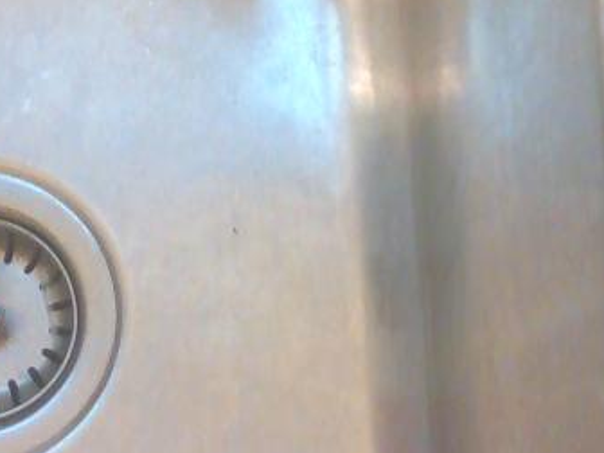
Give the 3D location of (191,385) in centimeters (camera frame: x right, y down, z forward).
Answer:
(-4.1, 5.9, 40.0)

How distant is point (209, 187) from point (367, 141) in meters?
0.062

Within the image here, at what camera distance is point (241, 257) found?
406 millimetres

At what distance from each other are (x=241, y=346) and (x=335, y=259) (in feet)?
0.156

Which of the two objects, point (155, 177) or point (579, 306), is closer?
point (579, 306)

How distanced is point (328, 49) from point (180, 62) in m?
0.056

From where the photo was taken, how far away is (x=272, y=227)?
40.9 cm

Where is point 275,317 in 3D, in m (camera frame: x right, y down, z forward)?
(-0.010, 0.034, 0.404)

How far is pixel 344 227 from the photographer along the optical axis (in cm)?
41.0

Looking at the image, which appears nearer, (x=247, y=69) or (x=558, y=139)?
(x=558, y=139)

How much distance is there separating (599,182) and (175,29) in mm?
221

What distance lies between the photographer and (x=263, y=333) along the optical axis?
0.403m

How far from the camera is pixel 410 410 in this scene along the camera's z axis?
0.403 metres

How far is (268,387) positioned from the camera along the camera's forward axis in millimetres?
401

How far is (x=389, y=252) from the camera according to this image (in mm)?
409

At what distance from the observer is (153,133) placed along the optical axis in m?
0.410

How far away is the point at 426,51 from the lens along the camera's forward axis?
0.398m

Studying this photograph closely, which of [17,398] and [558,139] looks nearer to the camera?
[558,139]

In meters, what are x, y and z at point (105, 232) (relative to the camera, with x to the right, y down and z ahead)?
(-0.074, 0.002, 0.406)

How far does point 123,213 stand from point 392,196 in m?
0.101
